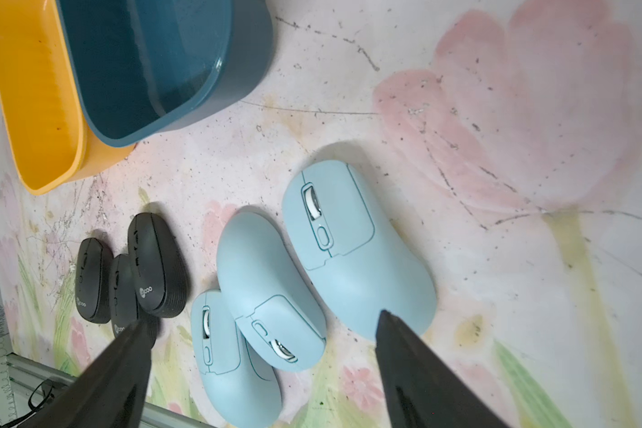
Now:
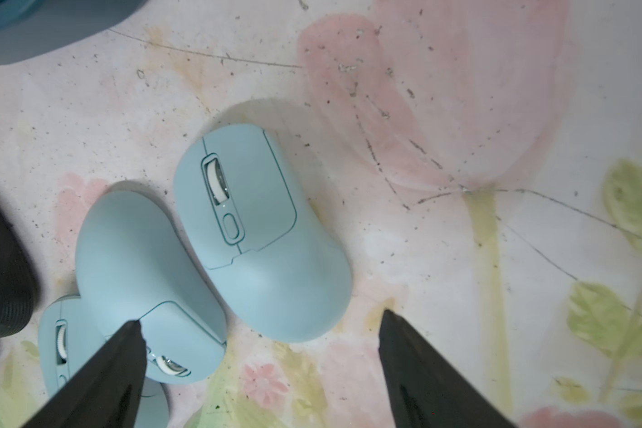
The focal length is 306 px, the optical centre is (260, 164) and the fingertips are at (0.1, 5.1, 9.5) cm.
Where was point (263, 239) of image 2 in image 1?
[348, 246]
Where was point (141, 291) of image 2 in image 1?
[259, 285]
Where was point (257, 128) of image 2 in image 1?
[342, 162]
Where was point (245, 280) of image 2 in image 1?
[336, 279]
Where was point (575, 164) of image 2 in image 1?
out of view
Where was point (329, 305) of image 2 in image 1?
[413, 312]
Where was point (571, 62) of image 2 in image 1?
out of view
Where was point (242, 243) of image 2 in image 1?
[332, 249]
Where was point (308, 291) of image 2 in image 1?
[392, 296]
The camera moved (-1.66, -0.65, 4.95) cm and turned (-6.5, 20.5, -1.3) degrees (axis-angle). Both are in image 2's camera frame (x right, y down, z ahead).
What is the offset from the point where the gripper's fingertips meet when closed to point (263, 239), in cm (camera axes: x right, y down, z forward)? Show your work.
Match in image 1: (348, 246)
Lens distortion: small
Corrected for the turn = (348, 246) rotated by (6.5, -20.5, 1.3) degrees = (234, 208)
Parallax in y = 208 − 239 = -31 px
Pixels from centre = 208 − 164 = 44 px
Depth = (focal length × move down − pixels from centre × move ahead) / parallax = (306 × (-0.65) − 44 × 4.95) / (-31) = (-198.9 − 217.8) / (-31) = -416.7 / (-31) = 13.4 cm
Right of the camera ≈ 0.2 cm
Down from the camera ≈ 3.1 cm
Offset = (right, down, depth) − fingertips = (0.2, 3.1, 13.4) − (0.1, 5.1, 9.5) = (0.1, -2.0, 3.9) cm
Would the fingertips close on that exact spot? no
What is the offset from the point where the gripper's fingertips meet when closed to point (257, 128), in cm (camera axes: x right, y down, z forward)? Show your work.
Match in image 1: (342, 162)
Lens distortion: small
Corrected for the turn = (342, 162) rotated by (6.5, -20.5, 1.3) degrees = (231, 128)
Parallax in x = 231 − 257 = -26 px
Pixels from centre = 231 − 260 = -29 px
Depth = (focal length × move right − pixels from centre × move ahead) / parallax = (306 × (-1.66) − (-29) × 4.95) / (-26) = (-507.96 − (-143.55)) / (-26) = -364.41 / (-26) = 14.0 cm
Right of the camera ≈ -0.1 cm
Down from the camera ≈ -1.5 cm
Offset = (right, down, depth) − fingertips = (-0.1, -1.5, 14.0) − (0.1, 5.1, 9.5) = (-0.2, -6.6, 4.5) cm
Would the fingertips close on that exact spot? no
